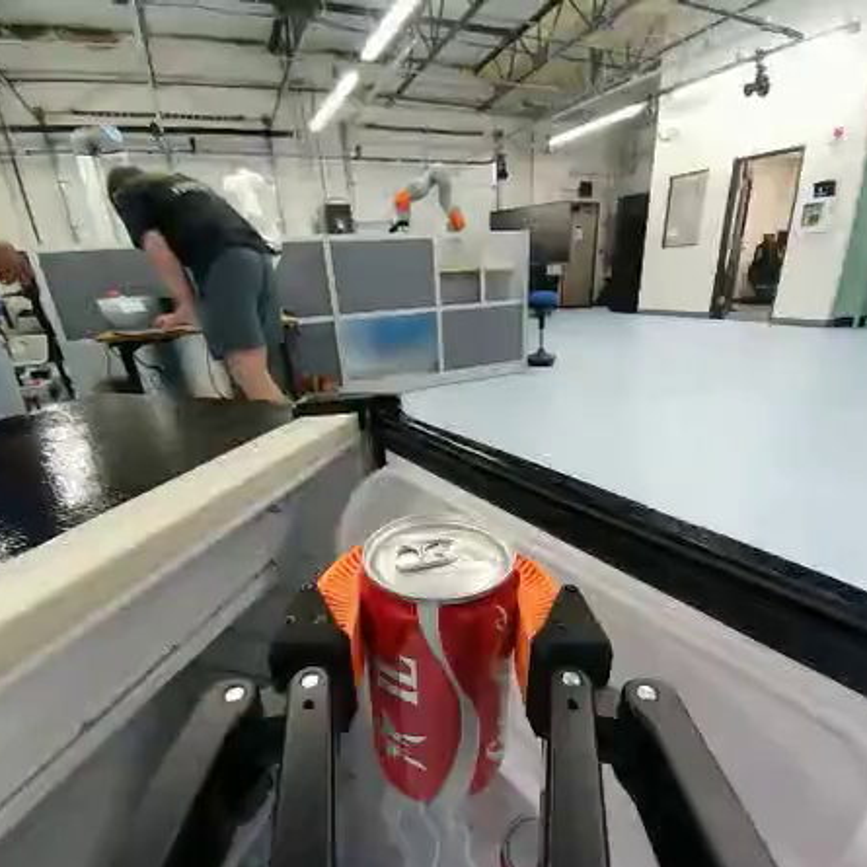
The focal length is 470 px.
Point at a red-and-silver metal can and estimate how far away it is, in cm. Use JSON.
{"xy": [437, 573], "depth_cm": 16.4}
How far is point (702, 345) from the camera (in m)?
5.378
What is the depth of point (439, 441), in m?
0.377
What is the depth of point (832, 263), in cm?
557.0
